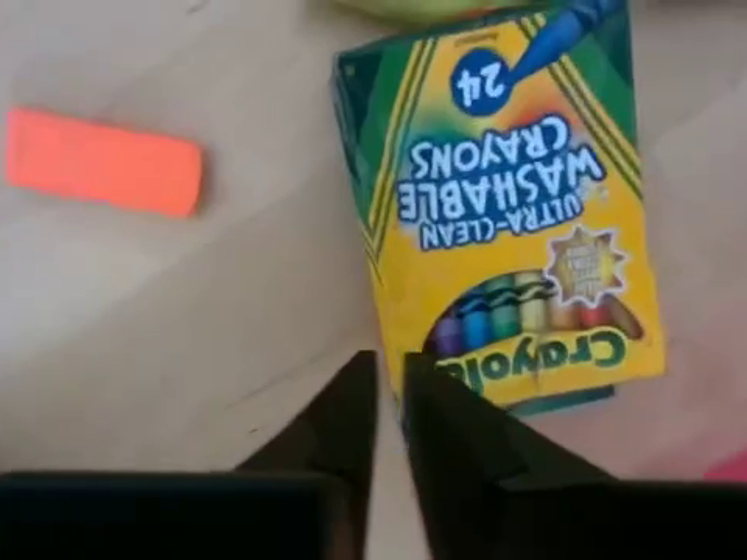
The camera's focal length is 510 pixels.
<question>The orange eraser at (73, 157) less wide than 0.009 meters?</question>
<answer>no</answer>
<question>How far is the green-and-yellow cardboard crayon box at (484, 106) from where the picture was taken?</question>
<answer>11.4 centimeters</answer>
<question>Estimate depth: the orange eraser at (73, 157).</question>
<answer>13.8 centimeters</answer>
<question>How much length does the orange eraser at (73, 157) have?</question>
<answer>5.3 centimeters</answer>
